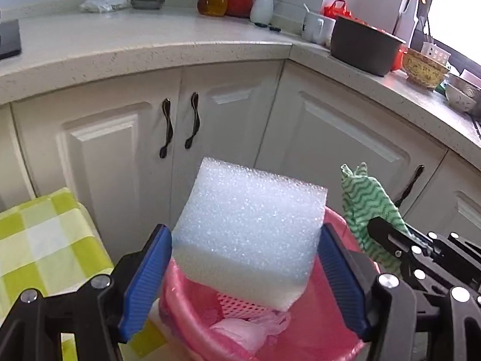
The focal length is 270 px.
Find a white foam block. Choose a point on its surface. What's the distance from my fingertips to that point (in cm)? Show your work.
Where the fingertips would meet: pixel (243, 232), depth: about 13.1 cm
White foam block: pixel (249, 228), depth: about 11.4 cm
Forward = object depth - fingertip depth = 11.4 - 13.1 = -1.7 cm
Right of the fingertips: about 0.3 cm
Down from the fingertips: about -0.6 cm
Distance = sqrt(forward^2 + right^2 + down^2) = sqrt((-1.7)^2 + 0.3^2 + (-0.6)^2) = 1.8 cm
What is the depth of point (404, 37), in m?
0.836
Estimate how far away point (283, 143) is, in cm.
73.8
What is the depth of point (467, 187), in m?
0.417
